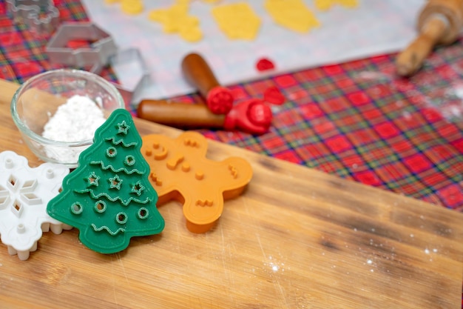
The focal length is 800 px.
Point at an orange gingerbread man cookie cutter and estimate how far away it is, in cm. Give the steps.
Pixel: (194, 177)
Endpoints: (142, 138), (225, 199)
Span in the image = sqrt((225 - 142)^2 + (199 - 138)^2) = 103 px
True span ≈ 7.2 cm
Distance from the camera = focal length * true span / span in the image = 800 * 7.2 / 103 = 55.9 cm
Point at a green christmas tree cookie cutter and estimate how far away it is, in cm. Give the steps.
Pixel: (110, 190)
Endpoints: (101, 253), (120, 109)
Span in the image = sqrt((120 - 101)^2 + (253 - 109)^2) = 145 px
True span ≈ 9.4 cm
Distance from the camera = focal length * true span / span in the image = 800 * 9.4 / 145 = 51.9 cm
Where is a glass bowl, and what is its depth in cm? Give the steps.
Pixel: (63, 112)
Endpoints: (21, 134), (113, 85)
Span in the image = sqrt((113 - 21)^2 + (134 - 85)^2) = 104 px
True span ≈ 7.4 cm
Distance from the camera = focal length * true span / span in the image = 800 * 7.4 / 104 = 56.9 cm
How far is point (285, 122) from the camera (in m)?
0.72
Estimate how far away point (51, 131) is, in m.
0.56
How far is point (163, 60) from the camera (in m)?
0.75
